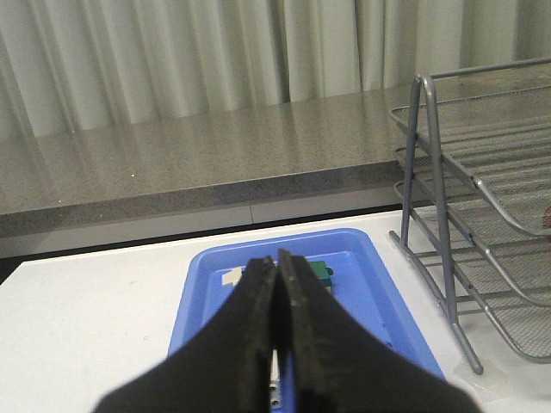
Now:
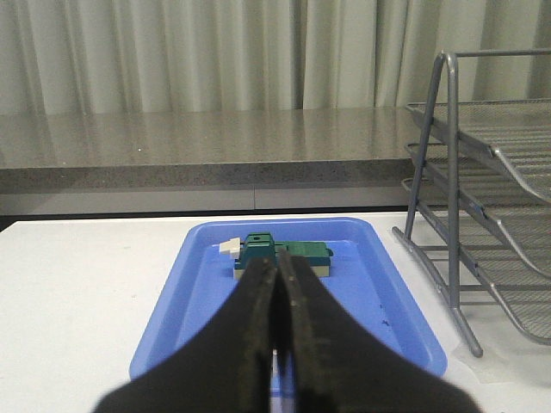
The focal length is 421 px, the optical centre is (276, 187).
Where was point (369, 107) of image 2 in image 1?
[357, 92]
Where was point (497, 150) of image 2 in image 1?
[479, 181]
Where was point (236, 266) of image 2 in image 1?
hidden
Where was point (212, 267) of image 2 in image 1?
[218, 297]
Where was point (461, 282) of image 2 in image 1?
[458, 294]
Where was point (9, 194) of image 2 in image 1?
[10, 237]
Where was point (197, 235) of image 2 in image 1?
[200, 263]
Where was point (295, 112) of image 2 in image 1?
[283, 107]
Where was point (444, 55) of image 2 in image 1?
[420, 79]
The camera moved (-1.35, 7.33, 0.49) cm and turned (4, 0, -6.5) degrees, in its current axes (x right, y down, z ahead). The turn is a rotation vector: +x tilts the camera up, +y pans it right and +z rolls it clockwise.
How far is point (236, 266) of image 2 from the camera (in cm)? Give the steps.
In image 1: hidden, so can't triangulate
Estimated depth ≈ 52.3 cm
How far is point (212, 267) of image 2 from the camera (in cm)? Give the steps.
In image 1: (218, 297)
Lens distortion: small
Without the rotation = (218, 297) rotated by (-4, 0, 6.5) degrees = (203, 321)
Disparity in y = 321 − 267 = 54 px
Pixels from centre = 321 − 187 = 134 px
Depth = (focal length × move down − pixels from centre × move ahead) / disparity = (421 × 7.33 − 134 × 0.49) / 54 = (3085.93 − 65.66) / 54 = 3020.27 / 54 = 55.9 cm
